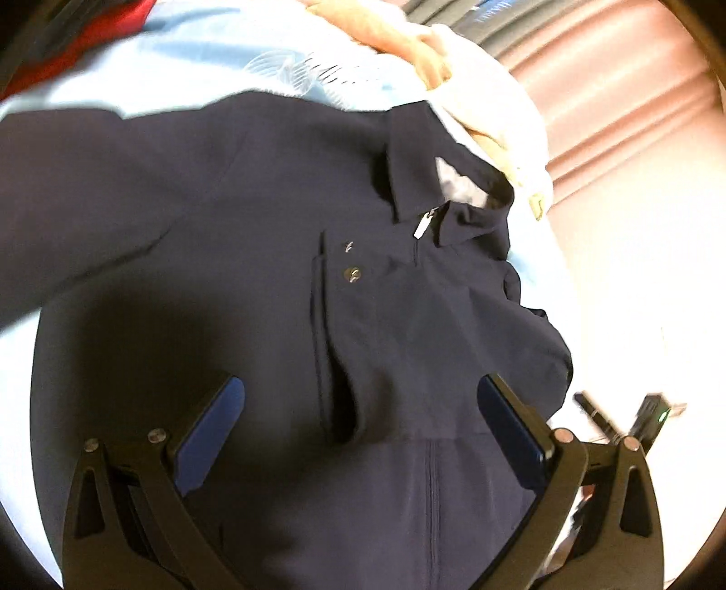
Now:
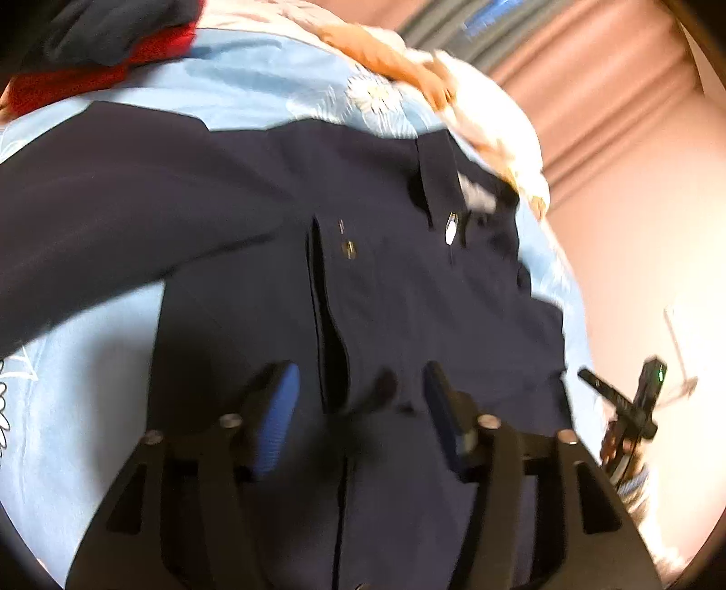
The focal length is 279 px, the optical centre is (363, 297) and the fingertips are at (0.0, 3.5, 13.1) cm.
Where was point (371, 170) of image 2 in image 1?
[323, 153]
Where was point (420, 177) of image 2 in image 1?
[386, 160]
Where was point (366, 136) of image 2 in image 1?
[323, 110]
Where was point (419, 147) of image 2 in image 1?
[389, 122]
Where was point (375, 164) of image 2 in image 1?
[328, 143]
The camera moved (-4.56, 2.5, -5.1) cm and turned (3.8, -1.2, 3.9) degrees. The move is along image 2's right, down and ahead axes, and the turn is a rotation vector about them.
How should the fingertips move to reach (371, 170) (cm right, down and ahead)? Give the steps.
In image 1: (323, 153)
Lens distortion: too large to triangulate
Depth ≈ 25.0 cm
Right of the camera ≈ 0.8 cm
Down from the camera ≈ -12.4 cm
From the fingertips = (right, down, depth) - fingertips = (0.8, -12.4, 25.0) - (0.0, 3.5, 13.1) = (0.8, -15.9, 11.9) cm
Would closing now pinch that exact spot? no
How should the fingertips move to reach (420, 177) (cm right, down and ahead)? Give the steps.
In image 1: (386, 160)
Lens distortion: too large to triangulate
Depth ≈ 28.8 cm
Right of the camera ≈ 6.4 cm
Down from the camera ≈ -13.5 cm
From the fingertips = (right, down, depth) - fingertips = (6.4, -13.5, 28.8) - (0.0, 3.5, 13.1) = (6.4, -17.0, 15.7) cm
Would closing now pinch that exact spot? no
